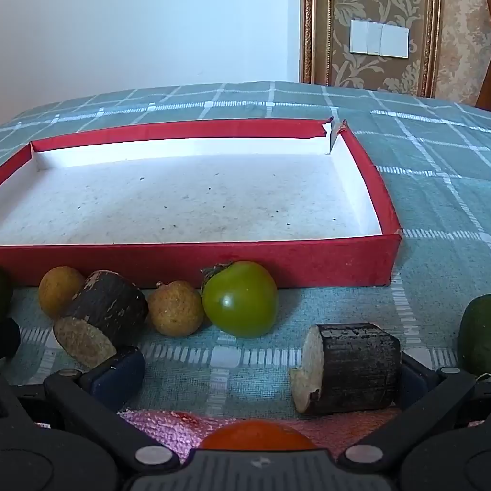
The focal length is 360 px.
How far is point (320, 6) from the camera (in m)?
0.66
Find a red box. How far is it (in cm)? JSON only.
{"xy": [179, 156], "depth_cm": 31.8}
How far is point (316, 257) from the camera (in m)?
0.17
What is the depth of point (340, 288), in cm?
19.0
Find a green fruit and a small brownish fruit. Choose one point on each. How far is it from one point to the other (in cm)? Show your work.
Green fruit: at (240, 300), depth ~ 15.1 cm
Small brownish fruit: at (176, 311), depth ~ 15.4 cm
Gap in the image plane ~ 2.9 cm
Depth gap = 15.4 - 15.1 = 0.3 cm
Total distance = sqrt(gap in the image plane**2 + depth gap**2) = sqrt(2.9**2 + 0.3**2) = 2.9 cm
